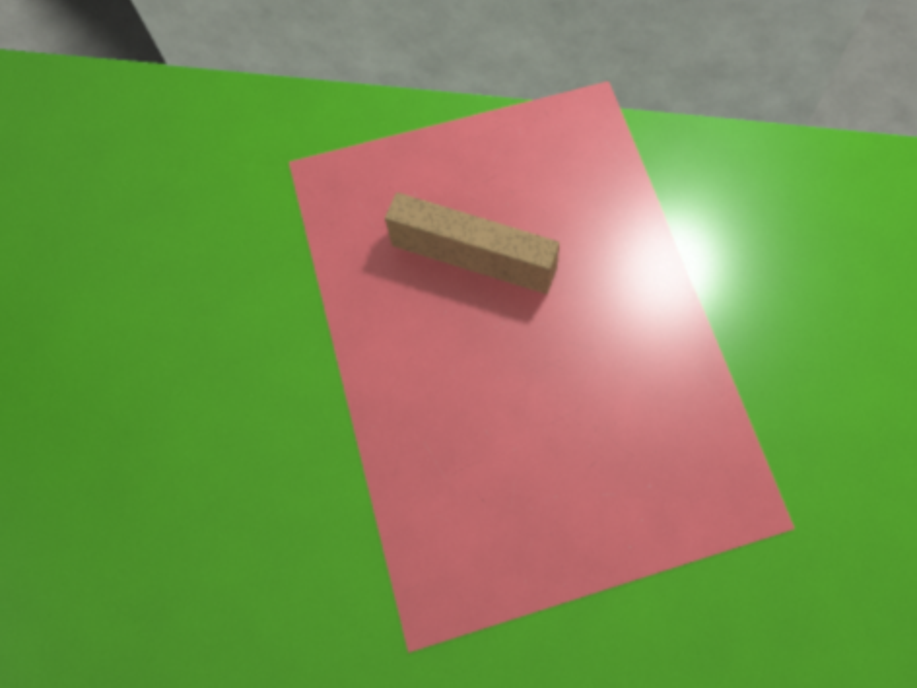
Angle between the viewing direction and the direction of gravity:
21 deg
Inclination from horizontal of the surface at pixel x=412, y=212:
1 deg
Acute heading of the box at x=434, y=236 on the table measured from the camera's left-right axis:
20 deg
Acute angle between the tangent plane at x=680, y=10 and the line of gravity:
0 deg
